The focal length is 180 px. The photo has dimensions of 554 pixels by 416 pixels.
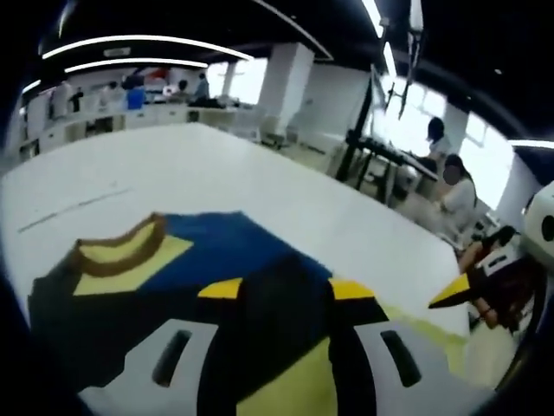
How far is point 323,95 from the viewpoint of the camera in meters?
3.727

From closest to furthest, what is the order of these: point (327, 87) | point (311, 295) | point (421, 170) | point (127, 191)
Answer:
point (311, 295)
point (127, 191)
point (421, 170)
point (327, 87)

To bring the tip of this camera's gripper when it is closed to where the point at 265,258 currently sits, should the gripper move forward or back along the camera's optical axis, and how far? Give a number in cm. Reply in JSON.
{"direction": "forward", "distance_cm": 5.5}

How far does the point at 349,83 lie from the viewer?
11.098ft

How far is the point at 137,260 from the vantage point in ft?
0.428

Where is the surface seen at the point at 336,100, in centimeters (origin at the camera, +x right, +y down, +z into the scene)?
(120.4, -240.9, 364.3)

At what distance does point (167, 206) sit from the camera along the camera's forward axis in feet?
0.722

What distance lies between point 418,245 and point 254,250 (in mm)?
319

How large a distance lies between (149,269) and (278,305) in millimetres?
121

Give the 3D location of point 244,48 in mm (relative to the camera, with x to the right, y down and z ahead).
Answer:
(-1059, -4179, 3510)

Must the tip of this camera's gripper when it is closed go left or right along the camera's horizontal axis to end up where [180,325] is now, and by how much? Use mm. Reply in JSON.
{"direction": "left", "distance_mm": 36}

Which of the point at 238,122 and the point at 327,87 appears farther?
the point at 327,87

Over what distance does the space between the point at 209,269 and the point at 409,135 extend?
4174 millimetres

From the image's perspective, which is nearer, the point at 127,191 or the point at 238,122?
the point at 127,191

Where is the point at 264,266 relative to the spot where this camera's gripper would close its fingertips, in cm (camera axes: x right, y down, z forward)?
(-1.6, 0.9, 4.6)

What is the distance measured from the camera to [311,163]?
339.5 cm

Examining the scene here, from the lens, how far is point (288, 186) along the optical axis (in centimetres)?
37.3

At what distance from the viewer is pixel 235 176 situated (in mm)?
360

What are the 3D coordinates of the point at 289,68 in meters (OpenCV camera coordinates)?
(0.117, -2.917, 3.182)

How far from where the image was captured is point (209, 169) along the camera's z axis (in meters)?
0.362

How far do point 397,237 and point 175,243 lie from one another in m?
0.359

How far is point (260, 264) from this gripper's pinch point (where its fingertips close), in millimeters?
53

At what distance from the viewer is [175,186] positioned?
271mm

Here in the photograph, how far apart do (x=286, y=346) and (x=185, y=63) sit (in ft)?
22.099

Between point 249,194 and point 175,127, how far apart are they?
64.1 cm

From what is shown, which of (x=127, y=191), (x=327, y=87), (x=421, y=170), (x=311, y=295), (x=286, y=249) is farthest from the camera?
(x=327, y=87)

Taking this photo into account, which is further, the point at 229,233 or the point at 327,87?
the point at 327,87
